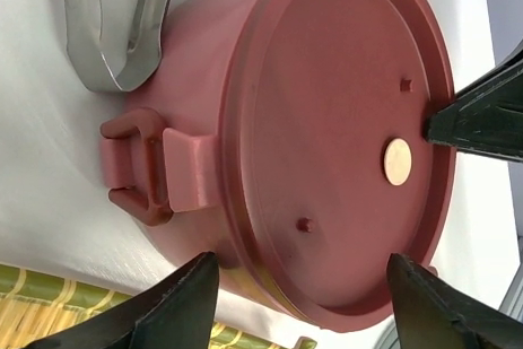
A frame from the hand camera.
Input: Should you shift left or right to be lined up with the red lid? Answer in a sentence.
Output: I'm going with right.
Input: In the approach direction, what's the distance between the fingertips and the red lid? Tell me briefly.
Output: Roughly 6.0 cm ahead of the tips.
